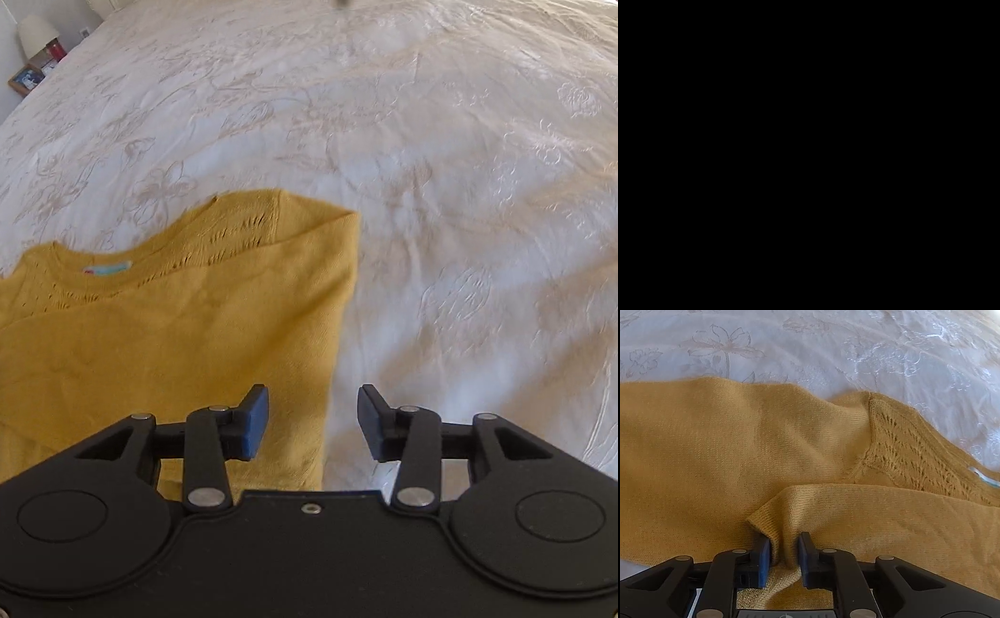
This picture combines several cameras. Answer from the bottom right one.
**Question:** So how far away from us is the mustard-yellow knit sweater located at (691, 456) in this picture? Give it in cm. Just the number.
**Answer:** 14.8

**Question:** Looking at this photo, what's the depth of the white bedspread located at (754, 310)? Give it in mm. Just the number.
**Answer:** 256

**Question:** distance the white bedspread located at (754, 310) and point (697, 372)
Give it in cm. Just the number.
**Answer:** 13.1

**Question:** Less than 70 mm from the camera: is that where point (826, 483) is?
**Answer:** nope

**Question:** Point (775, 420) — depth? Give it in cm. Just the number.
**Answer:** 18.1

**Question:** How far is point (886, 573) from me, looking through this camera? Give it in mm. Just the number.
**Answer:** 82

